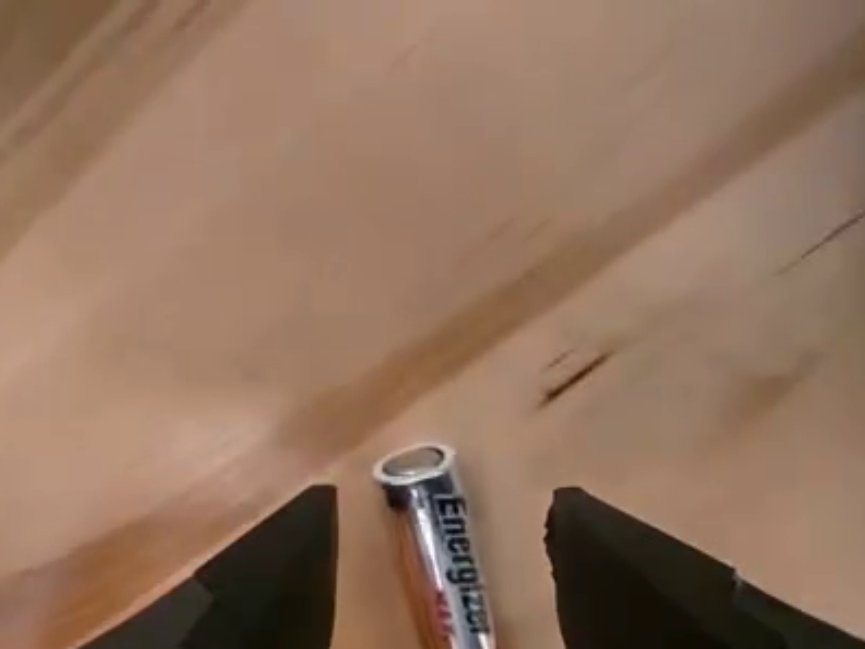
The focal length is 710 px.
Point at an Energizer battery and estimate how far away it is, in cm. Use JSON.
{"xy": [442, 584], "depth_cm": 11.5}
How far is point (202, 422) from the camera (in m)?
0.124
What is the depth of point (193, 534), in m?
0.132
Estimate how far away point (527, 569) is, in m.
0.128
